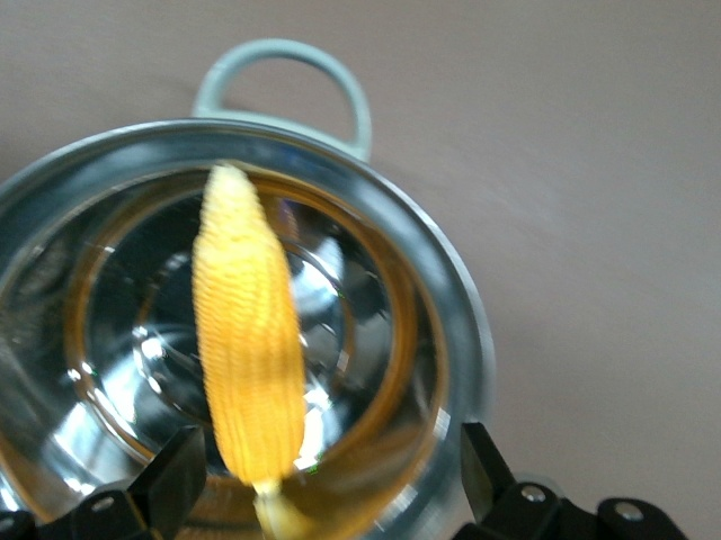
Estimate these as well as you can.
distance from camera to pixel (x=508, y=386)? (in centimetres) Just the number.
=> 35.4
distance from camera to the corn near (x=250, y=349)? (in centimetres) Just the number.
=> 20.7
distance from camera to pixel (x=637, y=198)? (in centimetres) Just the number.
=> 34.0
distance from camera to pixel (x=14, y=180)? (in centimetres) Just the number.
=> 15.7
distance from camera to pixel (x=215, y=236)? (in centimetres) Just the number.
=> 18.8
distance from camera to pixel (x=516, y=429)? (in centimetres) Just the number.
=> 36.2
